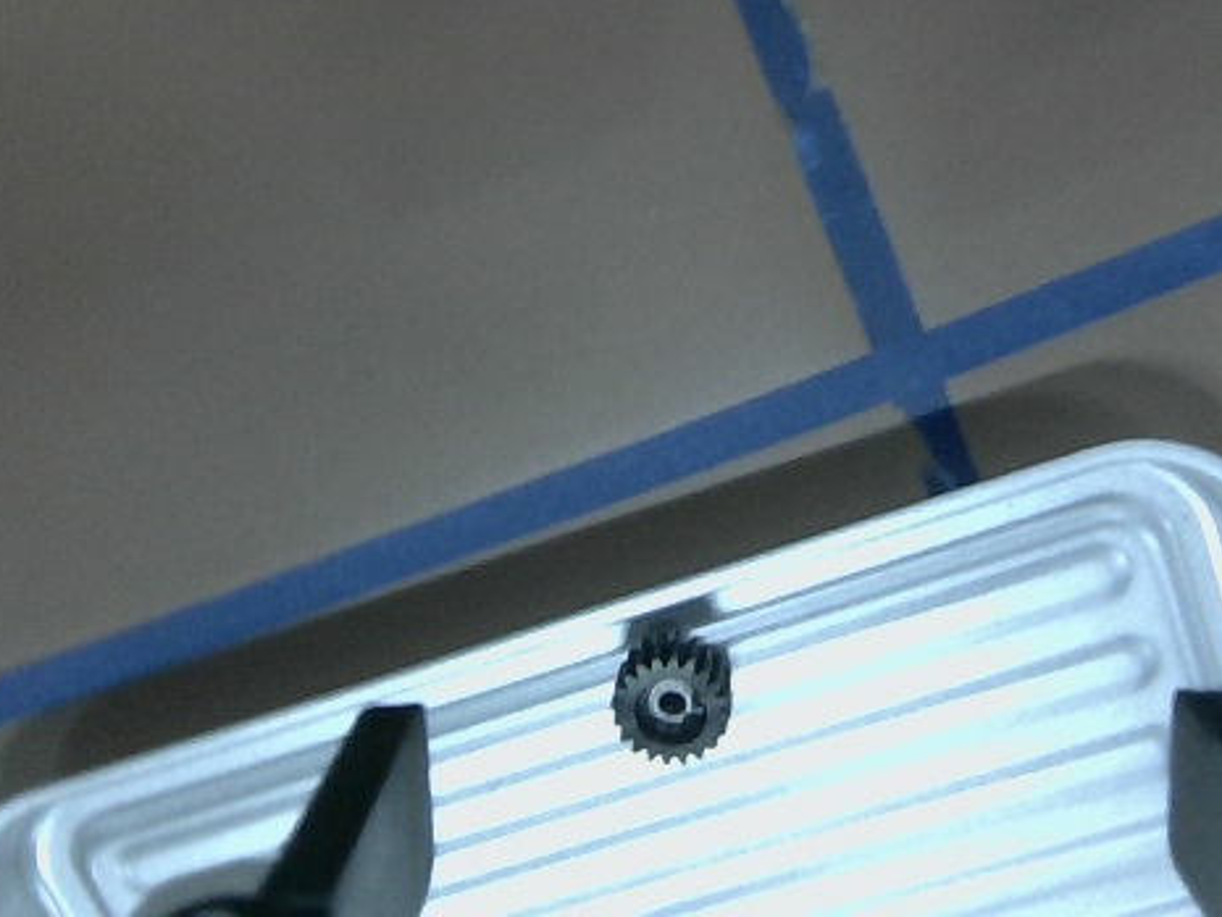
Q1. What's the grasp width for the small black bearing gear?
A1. 2.1 cm

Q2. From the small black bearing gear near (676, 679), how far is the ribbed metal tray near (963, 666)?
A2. 5.5 cm

